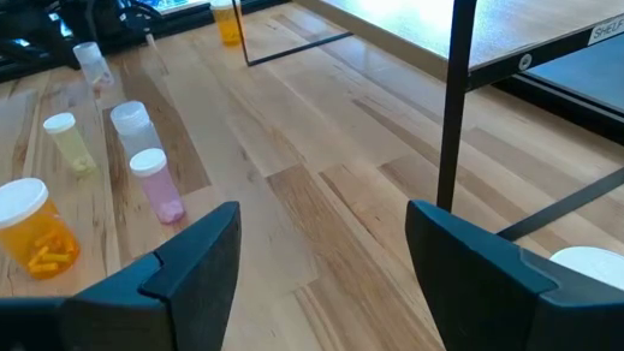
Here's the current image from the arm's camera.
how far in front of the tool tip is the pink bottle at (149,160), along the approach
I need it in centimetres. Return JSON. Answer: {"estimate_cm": 17.7}
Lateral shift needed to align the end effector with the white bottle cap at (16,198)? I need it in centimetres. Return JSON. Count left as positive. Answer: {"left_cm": 20.4}
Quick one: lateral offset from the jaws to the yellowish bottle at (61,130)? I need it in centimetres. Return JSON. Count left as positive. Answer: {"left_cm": 22.6}
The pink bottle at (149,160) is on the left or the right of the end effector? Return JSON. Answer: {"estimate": "left"}
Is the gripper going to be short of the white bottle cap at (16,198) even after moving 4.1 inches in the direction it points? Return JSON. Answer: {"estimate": true}
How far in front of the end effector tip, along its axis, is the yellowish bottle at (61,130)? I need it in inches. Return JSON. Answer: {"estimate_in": 9.8}
